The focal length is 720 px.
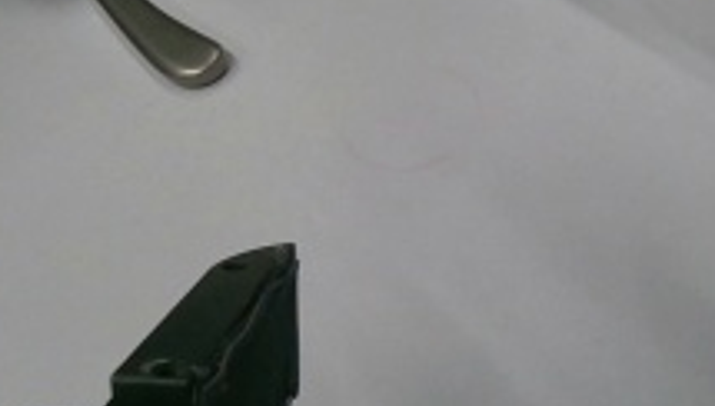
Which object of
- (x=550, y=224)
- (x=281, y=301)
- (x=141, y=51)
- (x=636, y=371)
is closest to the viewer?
(x=281, y=301)

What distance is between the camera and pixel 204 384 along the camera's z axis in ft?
0.224

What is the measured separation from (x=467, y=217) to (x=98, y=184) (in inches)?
4.24

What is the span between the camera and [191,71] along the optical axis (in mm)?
231

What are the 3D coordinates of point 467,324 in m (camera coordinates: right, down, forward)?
(0.025, 0.028, 0.161)

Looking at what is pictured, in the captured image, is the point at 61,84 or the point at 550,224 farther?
the point at 61,84

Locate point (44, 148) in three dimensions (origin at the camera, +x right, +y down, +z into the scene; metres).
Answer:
(-0.093, -0.016, 0.230)

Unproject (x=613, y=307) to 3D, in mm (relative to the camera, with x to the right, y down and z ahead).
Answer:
(57, 23, 154)

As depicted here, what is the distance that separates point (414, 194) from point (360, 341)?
0.042 m

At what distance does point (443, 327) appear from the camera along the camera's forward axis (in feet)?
0.530

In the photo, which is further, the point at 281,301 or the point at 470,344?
the point at 470,344

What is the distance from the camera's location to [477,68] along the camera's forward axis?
0.680 ft

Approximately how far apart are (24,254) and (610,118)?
16.1cm

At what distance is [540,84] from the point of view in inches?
7.78

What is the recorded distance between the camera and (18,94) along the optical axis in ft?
0.816

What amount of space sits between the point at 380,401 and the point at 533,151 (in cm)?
7.6

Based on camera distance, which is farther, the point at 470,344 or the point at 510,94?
the point at 510,94

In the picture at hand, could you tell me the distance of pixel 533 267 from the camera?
165 millimetres

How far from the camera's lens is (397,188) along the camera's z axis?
0.619 ft

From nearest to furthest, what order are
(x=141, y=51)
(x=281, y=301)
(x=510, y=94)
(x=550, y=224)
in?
(x=281, y=301) → (x=550, y=224) → (x=510, y=94) → (x=141, y=51)

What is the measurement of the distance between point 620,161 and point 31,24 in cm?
20.9

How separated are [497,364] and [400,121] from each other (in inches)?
3.06

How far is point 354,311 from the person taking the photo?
170 mm
